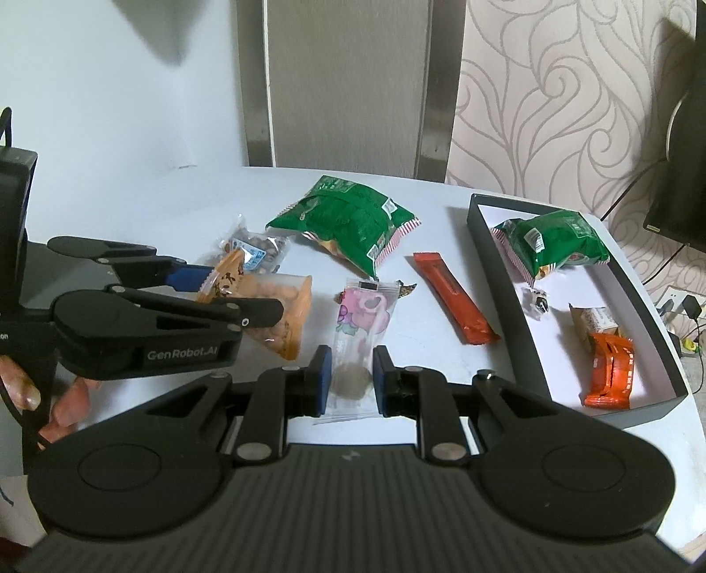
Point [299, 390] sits 92 mm from the camera.
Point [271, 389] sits 81 mm from the camera.
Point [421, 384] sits 89 mm from the camera.
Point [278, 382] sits 86 mm from the camera.
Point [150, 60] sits 448 mm from the camera.
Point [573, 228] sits 277 mm from the camera.
